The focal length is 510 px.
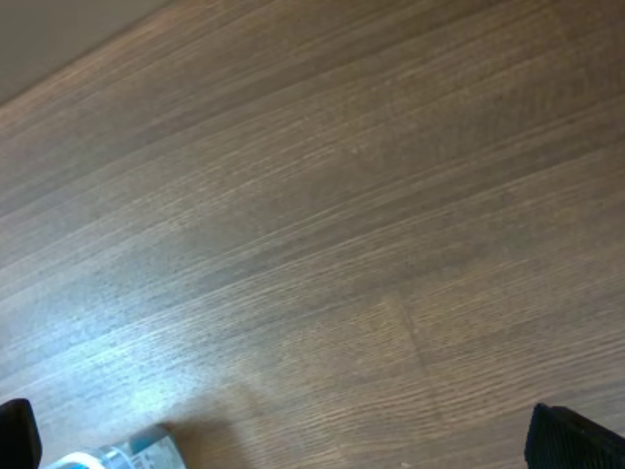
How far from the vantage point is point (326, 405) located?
1.201ft

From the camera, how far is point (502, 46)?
1.165ft

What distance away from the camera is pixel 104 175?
1.390ft

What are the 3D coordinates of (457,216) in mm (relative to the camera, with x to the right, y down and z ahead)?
(99, -12, 354)

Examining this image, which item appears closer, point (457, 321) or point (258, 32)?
point (457, 321)

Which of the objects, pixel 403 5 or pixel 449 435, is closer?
pixel 449 435

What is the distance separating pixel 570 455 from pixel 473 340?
27.4 cm

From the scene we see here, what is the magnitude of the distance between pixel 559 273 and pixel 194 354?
0.268 m

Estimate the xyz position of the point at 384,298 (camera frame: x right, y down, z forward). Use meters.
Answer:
(0.051, 0.045, 0.362)

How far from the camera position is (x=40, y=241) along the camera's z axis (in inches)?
17.12

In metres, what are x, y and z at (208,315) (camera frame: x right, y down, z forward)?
(-0.081, 0.063, 0.392)

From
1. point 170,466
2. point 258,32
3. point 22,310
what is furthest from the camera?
point 22,310

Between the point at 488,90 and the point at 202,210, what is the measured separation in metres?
0.227

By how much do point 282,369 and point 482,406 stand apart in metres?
0.140

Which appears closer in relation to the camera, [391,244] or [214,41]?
[391,244]

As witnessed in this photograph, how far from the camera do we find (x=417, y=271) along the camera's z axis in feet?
1.174

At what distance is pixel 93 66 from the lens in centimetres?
43.4

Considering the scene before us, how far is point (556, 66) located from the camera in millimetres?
346

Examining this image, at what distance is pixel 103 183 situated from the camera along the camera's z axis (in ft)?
1.390

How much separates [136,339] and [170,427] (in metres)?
0.074

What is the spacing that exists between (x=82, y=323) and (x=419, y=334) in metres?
0.274

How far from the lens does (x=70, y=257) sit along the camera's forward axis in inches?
16.78

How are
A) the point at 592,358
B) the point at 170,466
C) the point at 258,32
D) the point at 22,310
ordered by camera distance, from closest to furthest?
the point at 592,358 < the point at 170,466 < the point at 258,32 < the point at 22,310
